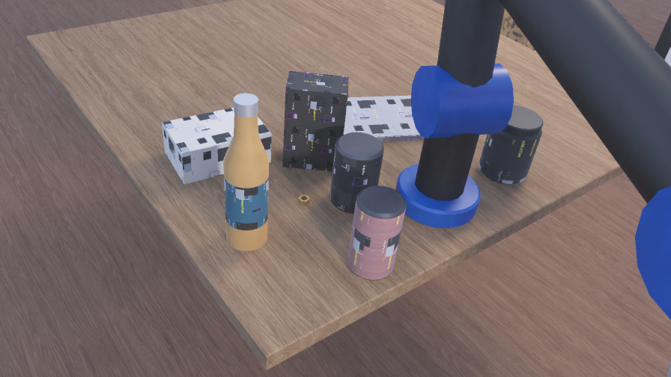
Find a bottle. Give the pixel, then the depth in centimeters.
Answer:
(246, 179), 76.7 centimeters

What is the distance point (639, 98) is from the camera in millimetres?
476

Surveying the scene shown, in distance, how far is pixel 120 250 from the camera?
178.0 centimetres

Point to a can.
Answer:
(376, 232)

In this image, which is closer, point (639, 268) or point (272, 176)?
point (639, 268)

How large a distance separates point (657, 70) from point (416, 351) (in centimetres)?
121.8

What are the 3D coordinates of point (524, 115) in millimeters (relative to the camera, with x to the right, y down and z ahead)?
(318, -123, 994)

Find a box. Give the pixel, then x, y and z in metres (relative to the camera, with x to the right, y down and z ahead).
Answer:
(204, 143), at (-0.209, -0.071, 0.940)

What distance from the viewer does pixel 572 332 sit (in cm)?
168.1

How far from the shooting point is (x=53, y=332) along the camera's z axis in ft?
5.02

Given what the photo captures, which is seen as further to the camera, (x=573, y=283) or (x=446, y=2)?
(x=573, y=283)

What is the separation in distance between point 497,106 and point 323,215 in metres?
0.31

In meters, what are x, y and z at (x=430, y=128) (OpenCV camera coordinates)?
(0.134, -0.084, 0.828)

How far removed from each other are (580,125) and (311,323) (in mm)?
770

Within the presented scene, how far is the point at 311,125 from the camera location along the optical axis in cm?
95.9

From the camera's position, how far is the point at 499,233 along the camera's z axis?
936mm

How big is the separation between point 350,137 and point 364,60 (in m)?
0.52

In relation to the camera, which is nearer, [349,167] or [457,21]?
[457,21]

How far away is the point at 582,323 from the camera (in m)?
1.71

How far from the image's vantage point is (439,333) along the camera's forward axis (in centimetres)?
163.7
